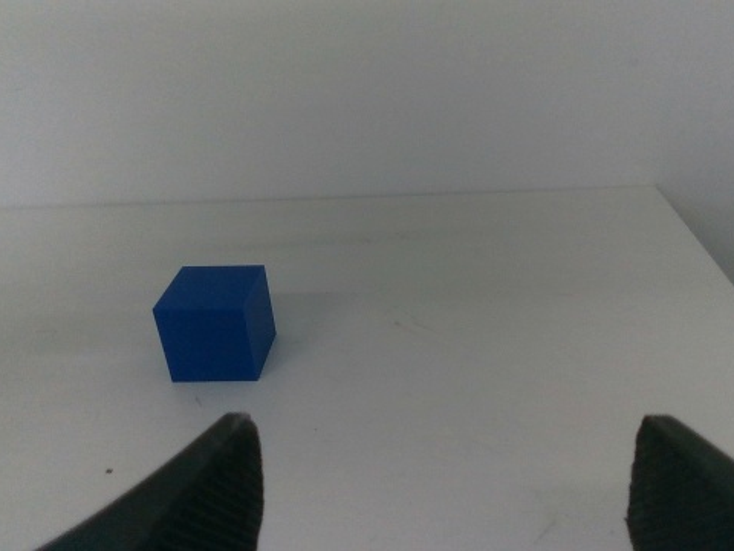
Query: I want to know how far the spot at (x=457, y=441) is from the camera. Give it in inches.
Result: 14.1
Query: Can you tell if the spot at (x=546, y=368) is closer to the camera than the spot at (x=188, y=485)? Write 1 for yes and 0 for no.
Result: 0
Query: The spot at (x=664, y=100) — depth? Give it in inches.
Result: 23.3
Query: Which of the spot at (x=343, y=86) and the spot at (x=340, y=311) is at the greater distance from the camera?
Result: spot at (x=343, y=86)
Query: How far does the spot at (x=546, y=368) sit from the spot at (x=664, y=100)? Give it in inches.
Result: 12.5
